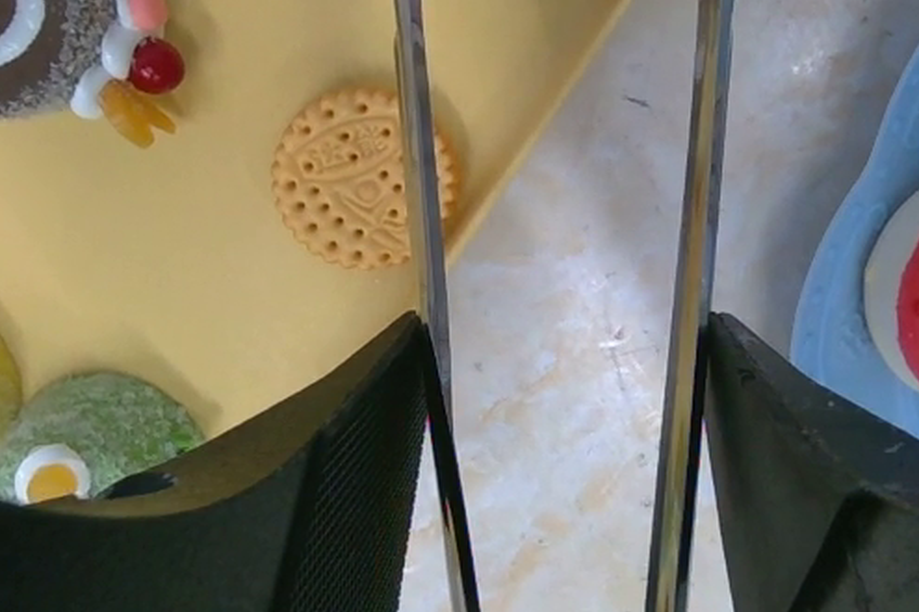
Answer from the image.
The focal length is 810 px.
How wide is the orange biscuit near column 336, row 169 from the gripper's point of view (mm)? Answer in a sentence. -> The breadth of the orange biscuit near column 336, row 169 is about 34 mm.
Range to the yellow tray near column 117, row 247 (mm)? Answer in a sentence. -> In camera coordinates, the yellow tray near column 117, row 247 has a depth of 219 mm.
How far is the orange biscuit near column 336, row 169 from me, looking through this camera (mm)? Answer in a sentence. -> The depth of the orange biscuit near column 336, row 169 is 207 mm.
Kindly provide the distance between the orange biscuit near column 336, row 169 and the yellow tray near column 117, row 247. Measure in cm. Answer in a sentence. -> A straight line from the orange biscuit near column 336, row 169 to the yellow tray near column 117, row 247 would be 6.8 cm long.
